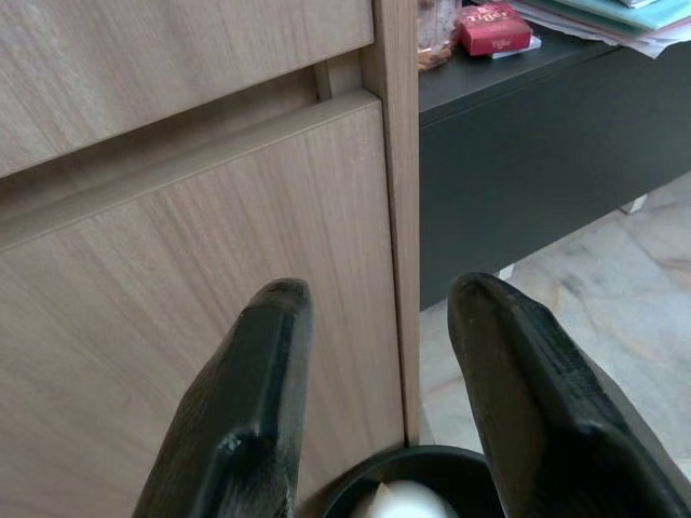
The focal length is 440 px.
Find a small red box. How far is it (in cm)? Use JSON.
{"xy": [495, 27], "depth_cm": 49.6}
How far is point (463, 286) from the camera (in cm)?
9.6
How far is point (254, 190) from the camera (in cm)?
19.4
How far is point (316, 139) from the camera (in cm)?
19.4
